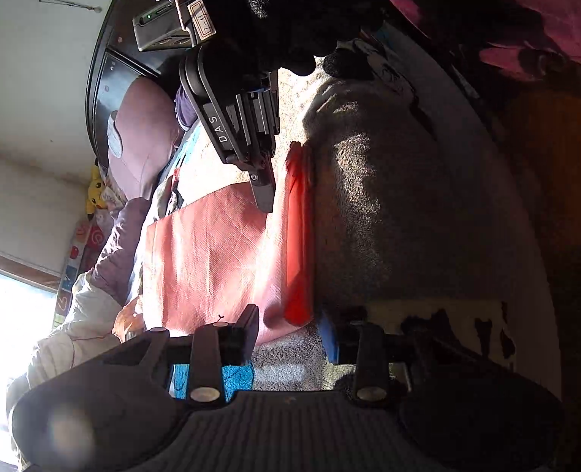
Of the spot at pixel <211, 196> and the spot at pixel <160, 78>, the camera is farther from the spot at pixel <160, 78>.
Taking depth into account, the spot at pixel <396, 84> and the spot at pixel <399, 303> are 241 millimetres apart.
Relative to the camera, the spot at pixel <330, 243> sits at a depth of 170 millimetres.
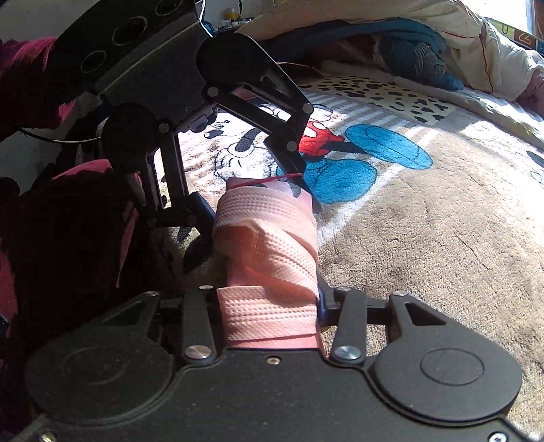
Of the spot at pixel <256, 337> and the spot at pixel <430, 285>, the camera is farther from the spot at pixel <430, 285>.
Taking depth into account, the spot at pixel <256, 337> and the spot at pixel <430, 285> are 116 millimetres apart.
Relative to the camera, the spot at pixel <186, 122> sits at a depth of 137 millimetres.
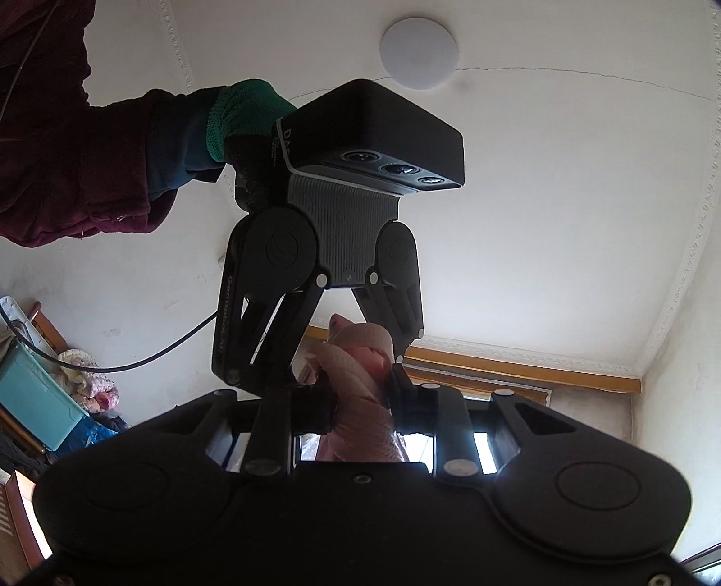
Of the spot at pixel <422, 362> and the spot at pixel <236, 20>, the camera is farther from the spot at pixel <422, 362>.
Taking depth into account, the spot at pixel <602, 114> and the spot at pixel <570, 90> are 173 millimetres apart.
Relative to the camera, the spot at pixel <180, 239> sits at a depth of 2024 millimetres.
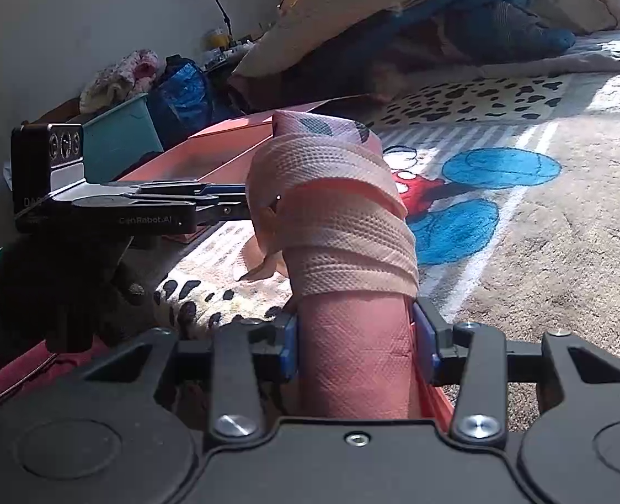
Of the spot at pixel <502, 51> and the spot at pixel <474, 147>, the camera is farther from the spot at pixel <502, 51>.
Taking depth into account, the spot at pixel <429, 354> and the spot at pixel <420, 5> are 756 millimetres apart.
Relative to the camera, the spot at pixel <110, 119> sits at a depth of 1357 millimetres.
